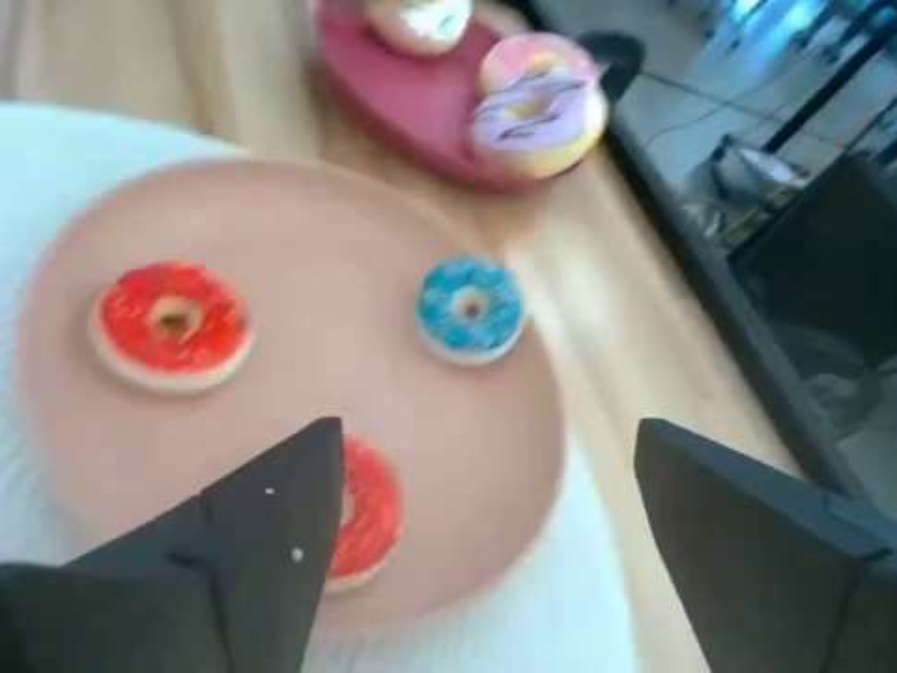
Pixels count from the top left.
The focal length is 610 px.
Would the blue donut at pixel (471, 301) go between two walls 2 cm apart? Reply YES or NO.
NO

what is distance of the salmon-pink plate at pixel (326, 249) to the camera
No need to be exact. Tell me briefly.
Depth: 27 cm.

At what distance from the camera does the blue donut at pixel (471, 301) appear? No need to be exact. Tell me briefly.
About 26 cm.

